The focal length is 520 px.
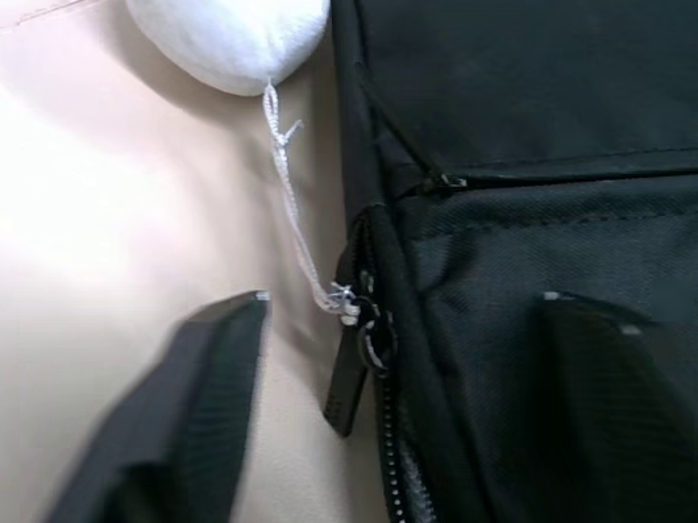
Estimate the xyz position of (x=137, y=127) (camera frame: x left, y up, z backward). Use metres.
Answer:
(0.056, 0.035, -0.137)

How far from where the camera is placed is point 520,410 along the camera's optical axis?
3.47 inches

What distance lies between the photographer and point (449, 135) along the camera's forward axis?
0.104 metres

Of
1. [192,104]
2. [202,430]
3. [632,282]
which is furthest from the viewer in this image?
[192,104]

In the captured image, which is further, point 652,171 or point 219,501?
point 652,171

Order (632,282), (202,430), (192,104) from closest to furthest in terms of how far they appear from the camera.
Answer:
(202,430) < (632,282) < (192,104)

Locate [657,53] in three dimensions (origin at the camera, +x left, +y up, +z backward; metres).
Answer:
(-0.075, 0.050, -0.123)

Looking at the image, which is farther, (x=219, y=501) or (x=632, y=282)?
(x=632, y=282)

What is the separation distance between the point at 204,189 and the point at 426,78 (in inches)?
2.35

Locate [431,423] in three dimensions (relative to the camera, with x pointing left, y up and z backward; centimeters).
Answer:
(-1.3, -2.6, -8.3)

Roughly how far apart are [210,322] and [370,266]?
0.032 metres

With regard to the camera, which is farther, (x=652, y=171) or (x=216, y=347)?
(x=652, y=171)

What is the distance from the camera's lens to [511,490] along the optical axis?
0.082 metres

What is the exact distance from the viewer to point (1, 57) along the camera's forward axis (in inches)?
5.60

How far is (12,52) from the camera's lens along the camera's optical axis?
0.144 m

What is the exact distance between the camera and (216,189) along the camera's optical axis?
13.1cm

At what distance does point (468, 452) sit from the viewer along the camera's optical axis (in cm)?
8.4

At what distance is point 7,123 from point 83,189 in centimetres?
2.9

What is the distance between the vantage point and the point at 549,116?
4.43 inches

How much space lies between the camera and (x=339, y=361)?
10.8cm

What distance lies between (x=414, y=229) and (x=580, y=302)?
3.2 cm

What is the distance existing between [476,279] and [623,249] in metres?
0.031

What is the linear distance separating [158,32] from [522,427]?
0.394ft
